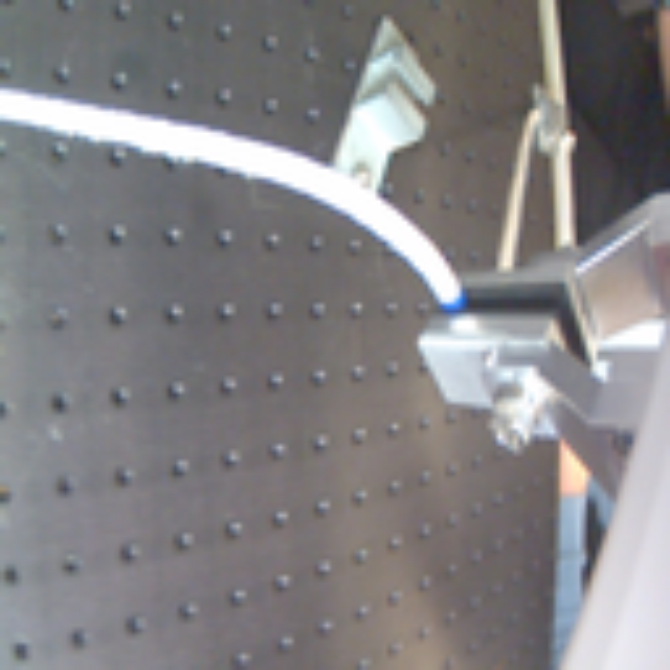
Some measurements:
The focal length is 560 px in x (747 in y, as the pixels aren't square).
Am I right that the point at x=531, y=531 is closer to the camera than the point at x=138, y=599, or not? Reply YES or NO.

NO

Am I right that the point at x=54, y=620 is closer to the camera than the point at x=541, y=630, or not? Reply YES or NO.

YES

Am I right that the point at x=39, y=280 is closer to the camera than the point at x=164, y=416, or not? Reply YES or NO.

YES

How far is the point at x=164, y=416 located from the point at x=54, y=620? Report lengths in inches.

Looks like 3.0 in.

